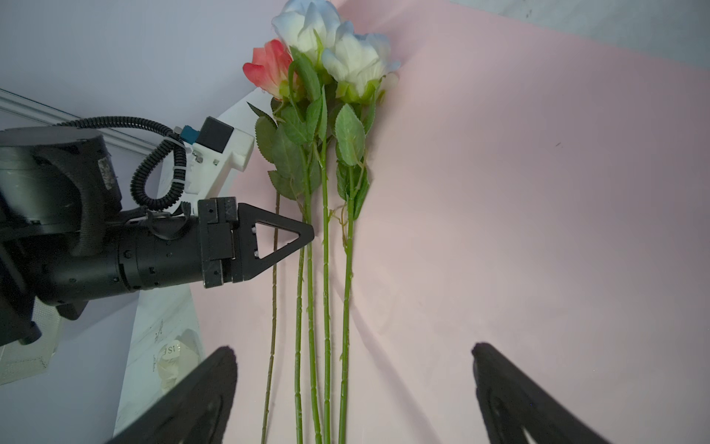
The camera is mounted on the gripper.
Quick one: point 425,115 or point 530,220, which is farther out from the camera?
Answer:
point 425,115
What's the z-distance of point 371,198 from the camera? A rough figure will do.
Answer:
25 centimetres
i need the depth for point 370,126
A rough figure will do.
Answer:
25 centimetres
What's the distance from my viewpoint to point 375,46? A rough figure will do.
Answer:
23 centimetres
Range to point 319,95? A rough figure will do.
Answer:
25 centimetres
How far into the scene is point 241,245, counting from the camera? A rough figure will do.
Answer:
22 centimetres
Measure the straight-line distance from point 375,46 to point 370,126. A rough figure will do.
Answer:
7 centimetres
